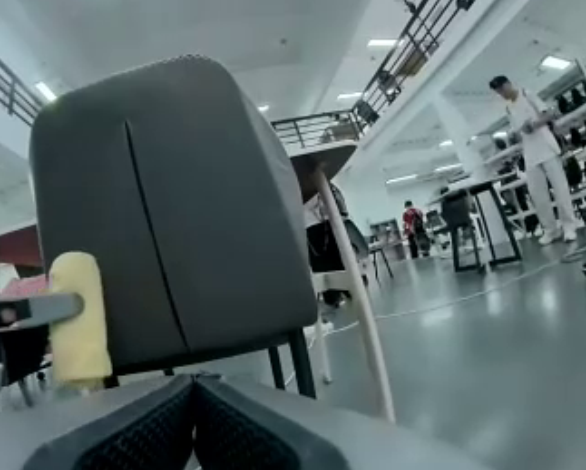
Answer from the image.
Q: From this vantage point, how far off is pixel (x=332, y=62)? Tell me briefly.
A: Close to 7.24 meters.
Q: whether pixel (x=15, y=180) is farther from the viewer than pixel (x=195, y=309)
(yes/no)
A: Yes
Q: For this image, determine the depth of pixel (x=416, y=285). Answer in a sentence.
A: It's about 3.15 meters away.
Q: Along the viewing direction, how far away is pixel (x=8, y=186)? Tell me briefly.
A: 2.72 meters or so.
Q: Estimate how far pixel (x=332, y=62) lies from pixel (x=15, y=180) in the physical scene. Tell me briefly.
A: approx 8.07 meters
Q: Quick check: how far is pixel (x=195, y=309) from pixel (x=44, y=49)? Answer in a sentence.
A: The distance is about 6.69 meters.
